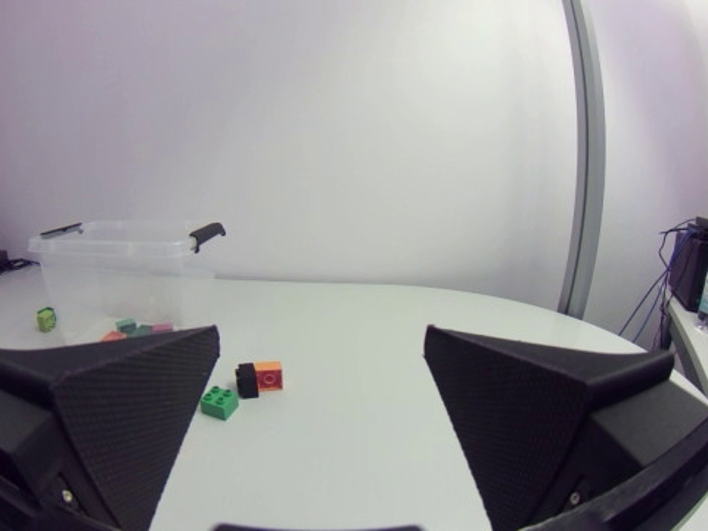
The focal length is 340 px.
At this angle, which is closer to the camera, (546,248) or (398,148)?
(398,148)

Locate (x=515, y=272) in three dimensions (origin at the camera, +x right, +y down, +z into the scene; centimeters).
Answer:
(45.2, 2.3, 86.2)

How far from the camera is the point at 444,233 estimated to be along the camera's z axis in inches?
32.27

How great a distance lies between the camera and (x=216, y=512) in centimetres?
19.9

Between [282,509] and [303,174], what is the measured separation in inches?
26.85

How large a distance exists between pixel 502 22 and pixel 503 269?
69.0 centimetres

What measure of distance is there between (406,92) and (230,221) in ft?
1.74

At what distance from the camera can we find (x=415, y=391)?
1.303 feet

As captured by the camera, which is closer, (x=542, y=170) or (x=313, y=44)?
(x=313, y=44)

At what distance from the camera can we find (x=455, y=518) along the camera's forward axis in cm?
21.0

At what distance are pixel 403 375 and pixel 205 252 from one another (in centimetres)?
58.6

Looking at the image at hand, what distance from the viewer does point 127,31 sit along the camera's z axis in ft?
1.92

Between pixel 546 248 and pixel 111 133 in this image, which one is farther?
pixel 546 248

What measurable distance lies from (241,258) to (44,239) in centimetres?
48.9

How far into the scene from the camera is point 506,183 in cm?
79.7

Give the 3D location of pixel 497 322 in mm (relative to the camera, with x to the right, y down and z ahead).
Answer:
(281, 112, 606)

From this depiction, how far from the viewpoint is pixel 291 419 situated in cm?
33.3

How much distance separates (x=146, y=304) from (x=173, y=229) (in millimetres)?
179

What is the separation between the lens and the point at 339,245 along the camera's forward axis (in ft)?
2.65

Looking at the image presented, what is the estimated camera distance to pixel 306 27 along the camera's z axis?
0.65 meters

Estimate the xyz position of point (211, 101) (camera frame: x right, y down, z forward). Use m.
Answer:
(-0.337, -0.395, 0.684)
